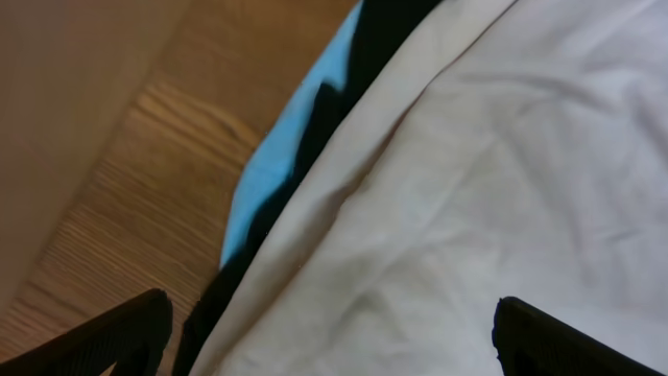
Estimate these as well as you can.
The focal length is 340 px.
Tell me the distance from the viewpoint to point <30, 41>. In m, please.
0.252 m

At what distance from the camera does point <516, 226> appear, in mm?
183 mm

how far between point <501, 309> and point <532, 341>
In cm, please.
1.5 cm

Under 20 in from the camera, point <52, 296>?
yes

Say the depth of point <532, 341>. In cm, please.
7.8 cm

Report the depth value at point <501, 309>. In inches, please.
3.7 in

